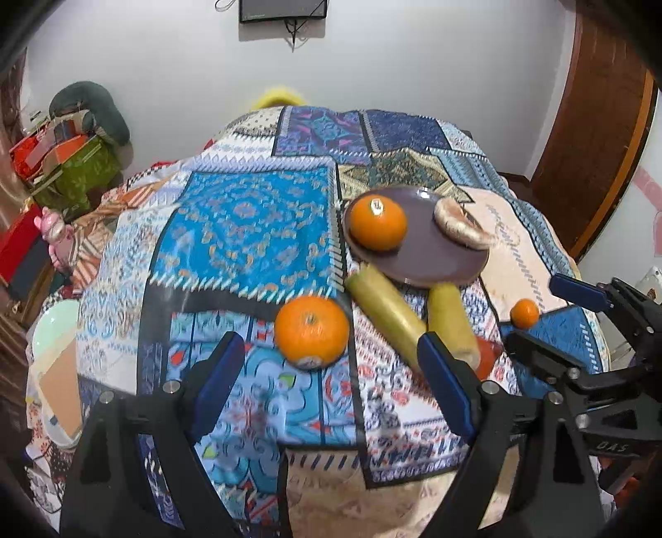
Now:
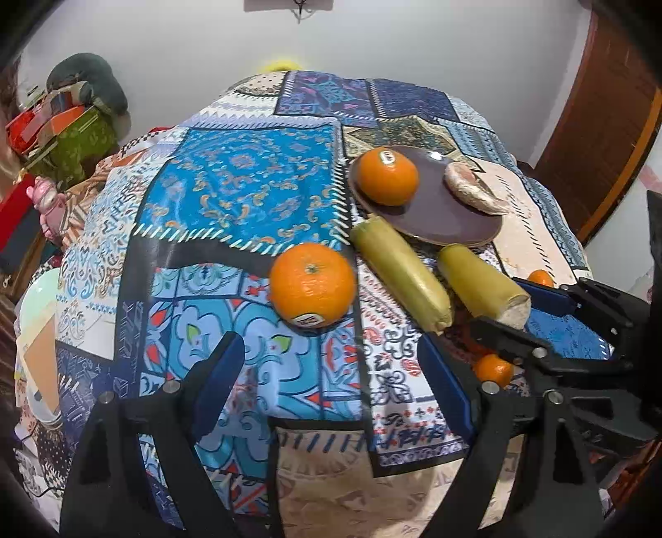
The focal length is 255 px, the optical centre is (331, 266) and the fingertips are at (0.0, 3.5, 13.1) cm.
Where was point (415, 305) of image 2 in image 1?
[402, 345]
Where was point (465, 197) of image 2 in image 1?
[453, 234]
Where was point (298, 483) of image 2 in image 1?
[304, 495]
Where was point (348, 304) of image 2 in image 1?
[344, 345]
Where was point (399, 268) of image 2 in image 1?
[387, 313]
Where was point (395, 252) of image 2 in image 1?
[383, 298]
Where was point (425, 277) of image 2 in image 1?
[411, 320]
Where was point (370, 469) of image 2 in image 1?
[363, 483]
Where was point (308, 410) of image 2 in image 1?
[311, 435]
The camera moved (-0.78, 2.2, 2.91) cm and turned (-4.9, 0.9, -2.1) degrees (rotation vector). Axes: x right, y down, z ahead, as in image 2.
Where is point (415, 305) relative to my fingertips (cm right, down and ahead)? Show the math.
Same point in image 1: (402, 345)
Lens distortion: small
Corrected for the turn = (402, 345) rotated by (4.9, -0.9, 2.1) degrees = (394, 324)
Shift in x = 394 - 415 = -21 px
Pixels from centre = 394 - 331 = 63 px
Depth = (focal length · move right - pixels from centre · move ahead) / shift = (255 · (-0.78) - 63 · 2.91) / (-21) = (-198.9 - 183.33) / (-21) = -382.23 / (-21) = 18.2 cm
Right of the camera ≈ 6.3 cm
Down from the camera ≈ 2.9 cm
Offset = (right, down, depth) - fingertips = (6.3, 2.9, 18.2) - (0.0, 3.5, 13.1) = (6.3, -0.6, 5.1) cm
Between the fingers? no
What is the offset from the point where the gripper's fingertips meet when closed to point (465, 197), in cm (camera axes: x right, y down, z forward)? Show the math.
Same point in image 1: (453, 234)
Lens distortion: too large to triangulate
Depth by eye ≈ 27.0 cm
Right of the camera ≈ 16.1 cm
Down from the camera ≈ -8.4 cm
Offset = (right, down, depth) - fingertips = (16.1, -8.4, 27.0) - (0.0, 3.5, 13.1) = (16.1, -11.9, 13.9) cm
Between the fingers? no
